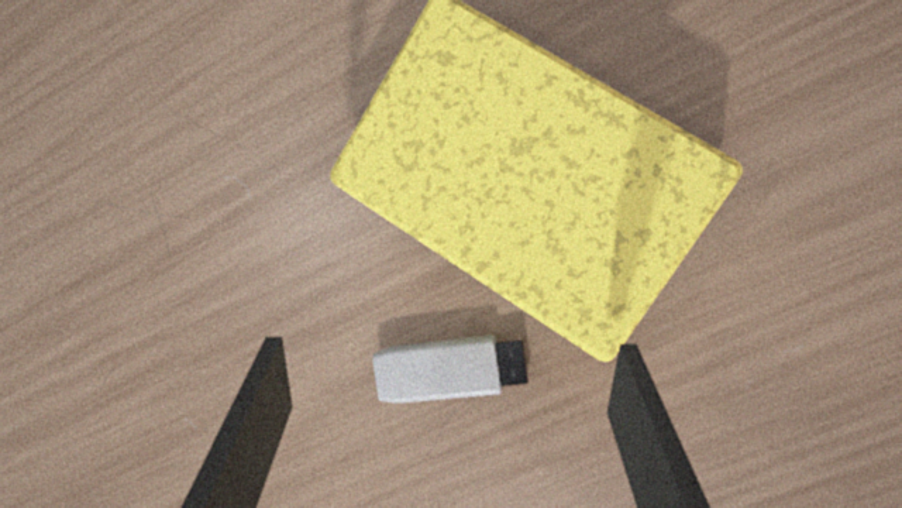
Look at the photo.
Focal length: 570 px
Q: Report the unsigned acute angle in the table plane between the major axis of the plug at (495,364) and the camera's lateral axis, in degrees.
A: 9°
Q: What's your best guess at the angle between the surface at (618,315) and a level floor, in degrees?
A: 0°
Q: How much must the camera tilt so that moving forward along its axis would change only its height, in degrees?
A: 12°
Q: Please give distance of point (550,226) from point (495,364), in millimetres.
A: 51 mm
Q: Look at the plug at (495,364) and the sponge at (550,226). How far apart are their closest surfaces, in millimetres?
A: 12 mm
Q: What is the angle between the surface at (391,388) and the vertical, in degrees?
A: 86°
